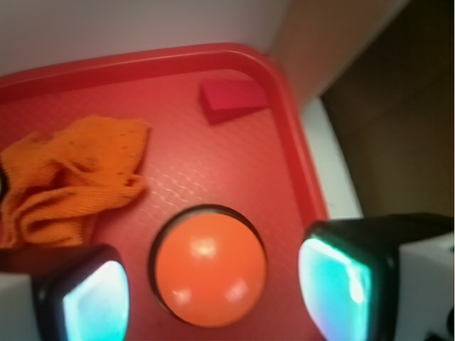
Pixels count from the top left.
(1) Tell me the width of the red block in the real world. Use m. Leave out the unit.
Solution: 0.033
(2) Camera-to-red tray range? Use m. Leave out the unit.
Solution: 0.203
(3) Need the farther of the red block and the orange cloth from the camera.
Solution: red block
